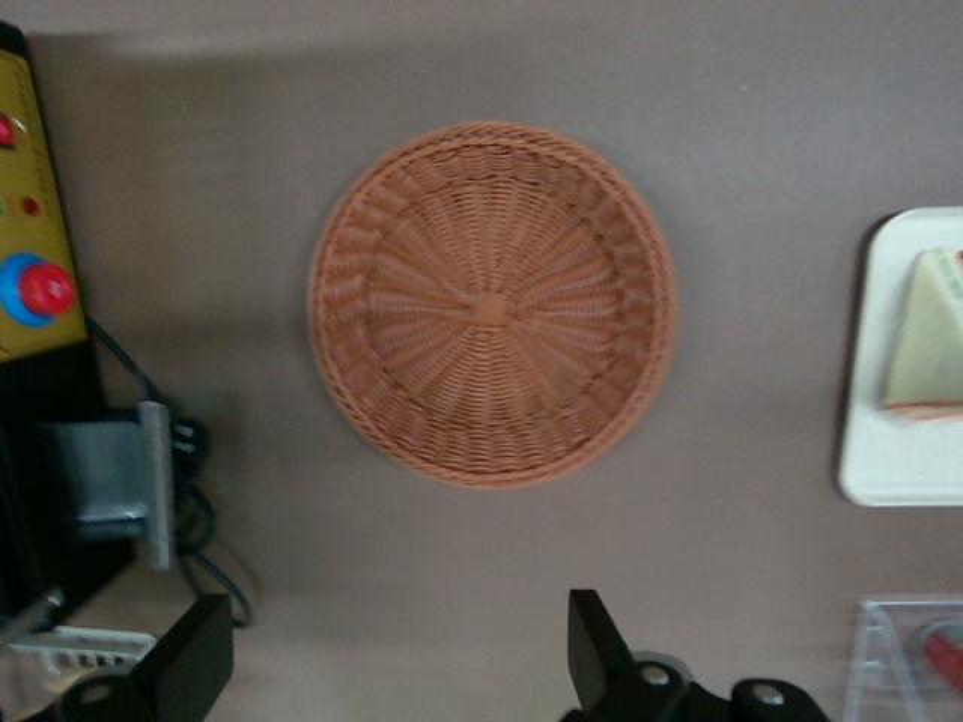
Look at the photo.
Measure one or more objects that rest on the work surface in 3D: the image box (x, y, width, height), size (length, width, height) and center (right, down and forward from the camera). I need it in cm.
1. brown wicker basket: [308, 122, 368, 365]; [28.2, 28.1, 5.7]; [0.7, -4.1, 49.0] cm

